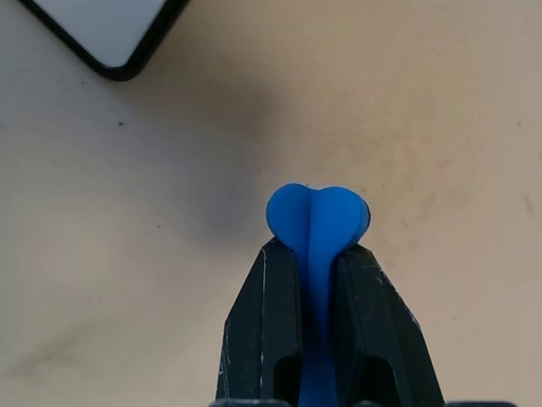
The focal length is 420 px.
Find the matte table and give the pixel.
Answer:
(497, 315)

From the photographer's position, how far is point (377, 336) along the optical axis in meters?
0.081

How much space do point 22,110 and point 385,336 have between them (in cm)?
16.0

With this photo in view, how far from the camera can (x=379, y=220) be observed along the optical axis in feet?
0.616

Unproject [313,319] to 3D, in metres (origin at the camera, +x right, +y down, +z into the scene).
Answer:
(0.011, 0.030, 0.107)

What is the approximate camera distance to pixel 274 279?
3.69 inches

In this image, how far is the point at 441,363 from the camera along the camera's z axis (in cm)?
20.7

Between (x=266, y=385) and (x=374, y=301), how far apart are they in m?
0.030

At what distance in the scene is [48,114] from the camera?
6.58 inches

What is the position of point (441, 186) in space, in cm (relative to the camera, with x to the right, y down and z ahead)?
(7.8, -0.8, 18.8)

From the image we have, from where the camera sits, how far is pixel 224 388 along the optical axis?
0.238 ft

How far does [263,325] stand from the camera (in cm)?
8.3

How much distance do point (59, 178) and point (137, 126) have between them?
3.9 centimetres

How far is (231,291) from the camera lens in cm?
18.8

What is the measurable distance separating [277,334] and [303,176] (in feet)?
0.358
